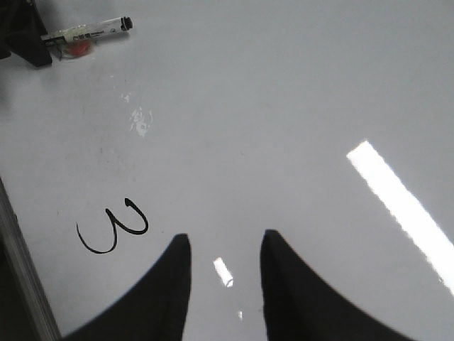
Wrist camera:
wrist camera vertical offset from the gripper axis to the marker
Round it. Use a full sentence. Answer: From the hand camera's perspective, the marker is offset from the gripper centerline by 7 centimeters up.
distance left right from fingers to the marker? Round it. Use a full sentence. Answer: The TCP must translate sideways to align with the marker, by 17 centimeters to the left.
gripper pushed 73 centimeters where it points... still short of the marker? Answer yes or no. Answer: no
